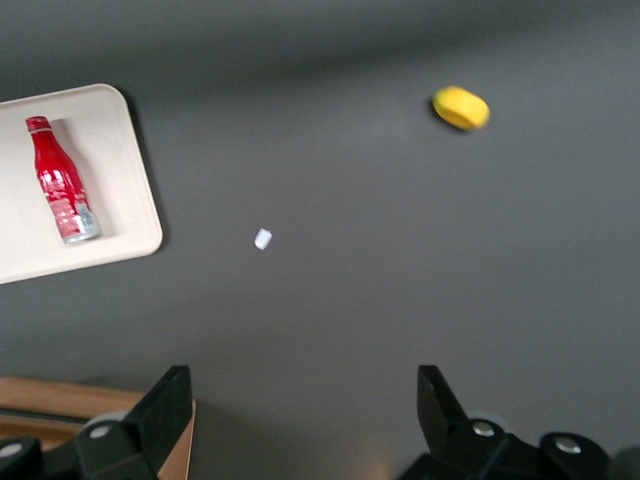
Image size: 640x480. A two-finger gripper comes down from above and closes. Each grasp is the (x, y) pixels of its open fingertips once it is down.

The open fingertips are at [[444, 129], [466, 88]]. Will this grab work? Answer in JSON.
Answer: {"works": true}

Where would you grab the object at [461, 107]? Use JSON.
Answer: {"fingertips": [[448, 132], [463, 85]]}

